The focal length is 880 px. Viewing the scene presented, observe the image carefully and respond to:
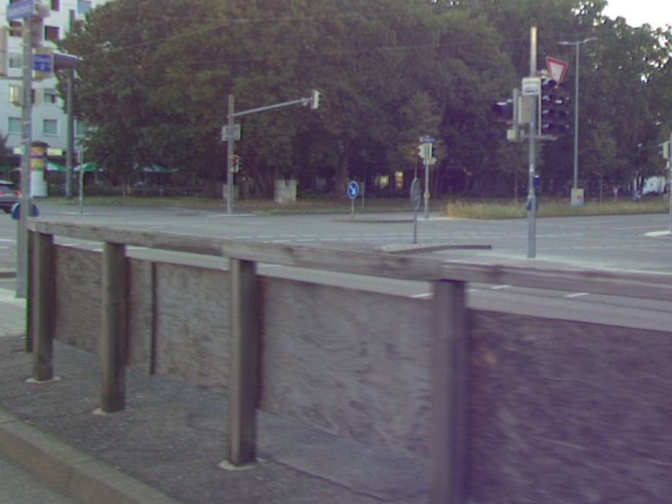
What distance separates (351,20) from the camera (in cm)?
5589

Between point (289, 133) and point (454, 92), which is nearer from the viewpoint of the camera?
point (289, 133)

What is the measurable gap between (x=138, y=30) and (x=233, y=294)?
45349 mm

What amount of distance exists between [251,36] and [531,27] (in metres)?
27.2

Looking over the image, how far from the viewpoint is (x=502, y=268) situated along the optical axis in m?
15.5

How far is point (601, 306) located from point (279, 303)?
4032 mm

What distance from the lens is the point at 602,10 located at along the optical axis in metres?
72.2

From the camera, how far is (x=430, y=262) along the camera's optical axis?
55.9 ft

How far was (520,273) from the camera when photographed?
14.8 m

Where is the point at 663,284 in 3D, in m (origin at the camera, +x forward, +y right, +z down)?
(12.55, 4.86, 0.51)

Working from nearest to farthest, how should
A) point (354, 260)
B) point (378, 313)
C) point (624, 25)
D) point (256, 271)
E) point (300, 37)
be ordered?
point (378, 313), point (256, 271), point (354, 260), point (300, 37), point (624, 25)

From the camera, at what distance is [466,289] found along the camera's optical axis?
1275 centimetres

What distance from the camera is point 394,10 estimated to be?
5766 cm

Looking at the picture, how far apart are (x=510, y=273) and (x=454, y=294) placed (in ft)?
10.8

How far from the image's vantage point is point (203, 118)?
52.3 meters

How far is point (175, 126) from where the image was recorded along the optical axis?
5415 cm

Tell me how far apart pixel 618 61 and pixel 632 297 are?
66499mm

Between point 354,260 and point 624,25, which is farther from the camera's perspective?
point 624,25

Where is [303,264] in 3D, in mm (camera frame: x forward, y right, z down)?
(16639, -548, 223)

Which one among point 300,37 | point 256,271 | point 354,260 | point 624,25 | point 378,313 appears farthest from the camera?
point 624,25

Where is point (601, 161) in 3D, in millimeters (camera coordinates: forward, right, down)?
(69536, 21778, -7184)

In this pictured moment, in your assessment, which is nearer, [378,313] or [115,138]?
[378,313]

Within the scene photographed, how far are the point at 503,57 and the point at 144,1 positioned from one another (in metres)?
27.2
